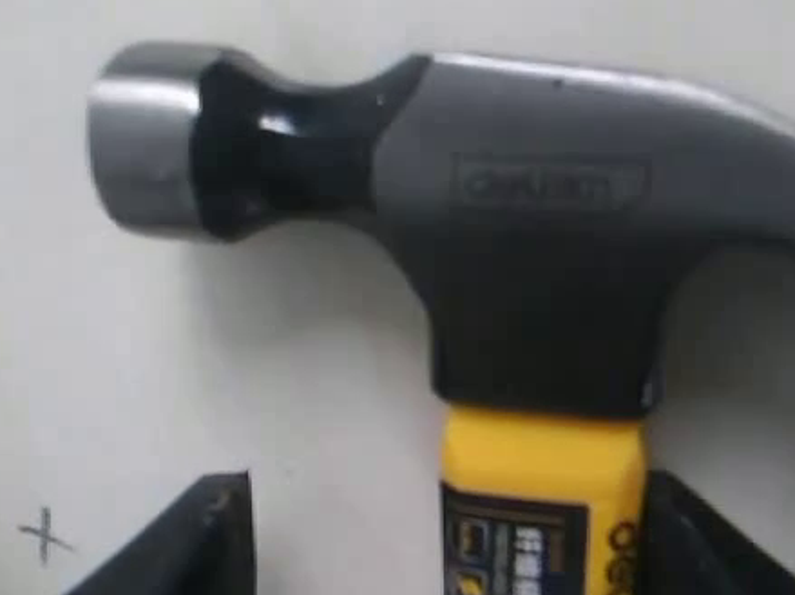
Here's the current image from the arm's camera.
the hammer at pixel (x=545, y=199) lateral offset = right: 0.01 m
